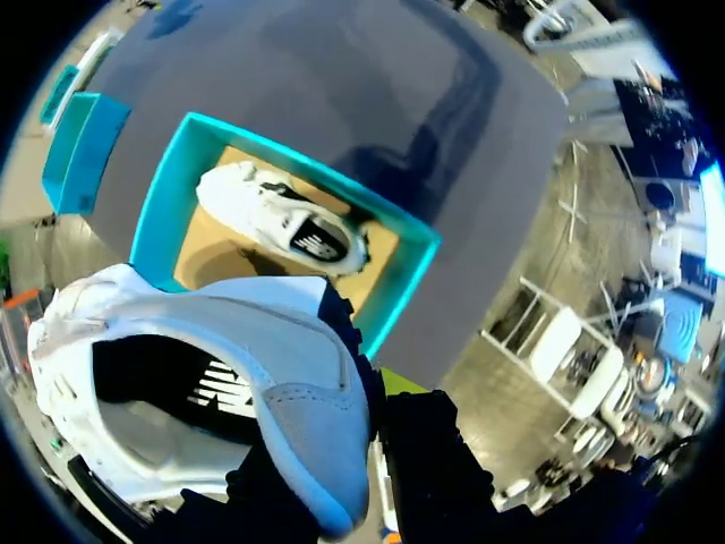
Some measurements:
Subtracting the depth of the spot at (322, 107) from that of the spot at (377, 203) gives -9 cm.
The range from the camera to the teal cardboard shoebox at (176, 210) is 29 cm.
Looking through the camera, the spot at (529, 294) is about 131 cm away.
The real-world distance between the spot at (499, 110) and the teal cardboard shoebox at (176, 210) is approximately 65 cm.
